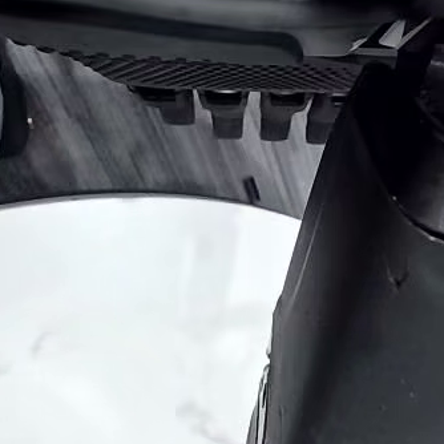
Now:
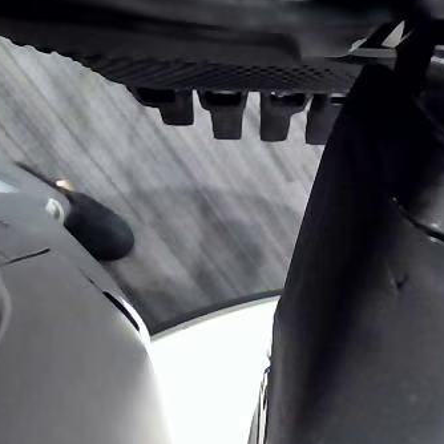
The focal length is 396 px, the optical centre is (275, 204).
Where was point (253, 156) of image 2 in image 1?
hidden
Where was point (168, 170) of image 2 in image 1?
hidden
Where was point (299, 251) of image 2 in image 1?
on the gripper
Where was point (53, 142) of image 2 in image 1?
out of view
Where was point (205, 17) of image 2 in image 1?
on the gripper
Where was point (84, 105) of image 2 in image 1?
out of view
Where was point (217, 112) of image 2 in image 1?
on the gripper
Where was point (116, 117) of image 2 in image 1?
out of view
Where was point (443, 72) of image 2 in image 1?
on the gripper
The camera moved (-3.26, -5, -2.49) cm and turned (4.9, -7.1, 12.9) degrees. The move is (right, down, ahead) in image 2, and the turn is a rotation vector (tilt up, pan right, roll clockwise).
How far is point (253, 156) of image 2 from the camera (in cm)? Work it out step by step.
Match in image 1: hidden, so can't triangulate
Depth ≈ 65.5 cm
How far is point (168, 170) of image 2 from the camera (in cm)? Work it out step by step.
Match in image 1: hidden, so can't triangulate
Depth ≈ 60.6 cm
